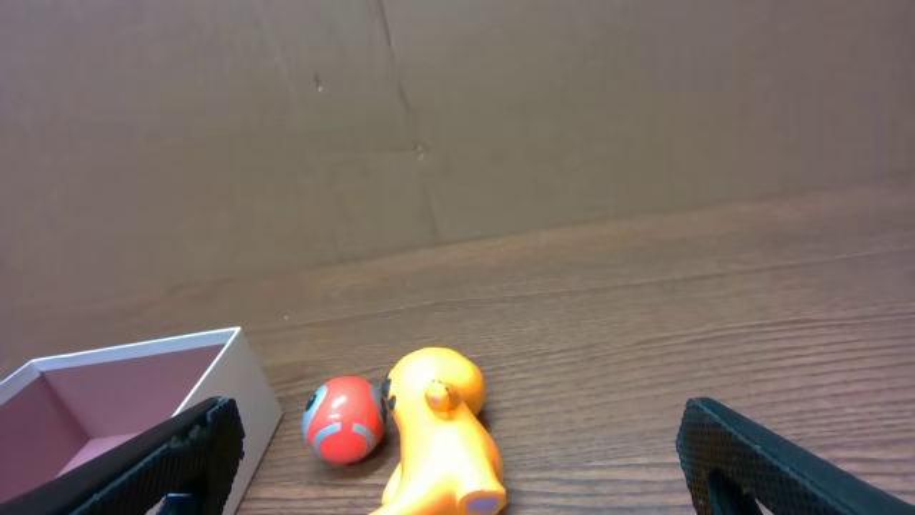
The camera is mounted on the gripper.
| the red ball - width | 5.4cm |
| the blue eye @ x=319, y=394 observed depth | 32.2cm |
